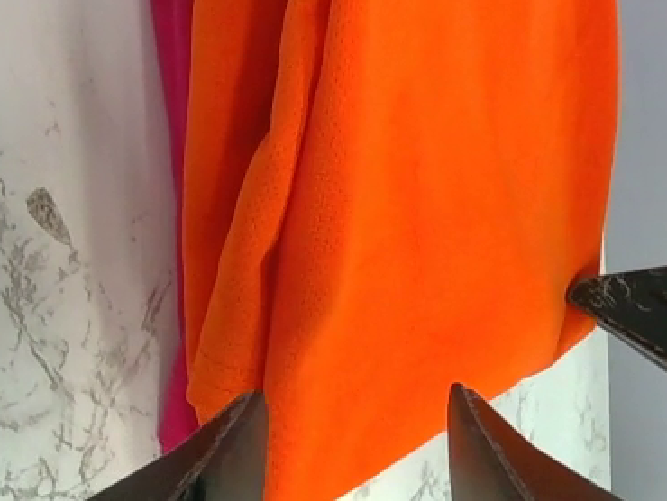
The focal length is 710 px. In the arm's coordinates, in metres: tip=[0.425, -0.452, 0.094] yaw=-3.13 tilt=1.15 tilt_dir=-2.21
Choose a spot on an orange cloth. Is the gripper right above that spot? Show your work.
Orange cloth: pixel (393, 294)
Where the gripper would land: (132, 377)
Offset right in the picture ≈ 0.043 m
Offset up in the picture ≈ 0.022 m
Picture right, in the arm's axes = (cos(yaw), sin(yaw)) = (cos(-3.13), sin(-3.13)) = (-1.000, -0.012)
Picture up, in the arm's axes = (-sin(yaw), cos(yaw)) = (0.012, -1.000)
Move = offset right × picture right + offset up × picture up = 0.043 × (-1.000, -0.012) + 0.022 × (0.012, -1.000) = (-0.043, -0.023) m
Goal = tip + move = (0.425, -0.452) + (-0.043, -0.023) = (0.382, -0.475) m
Distance to move = √((-0.043)² + (-0.023)²) = 0.049 m
Lined up (within 0.02 m)? 0.049 ≥ 0.02, so no
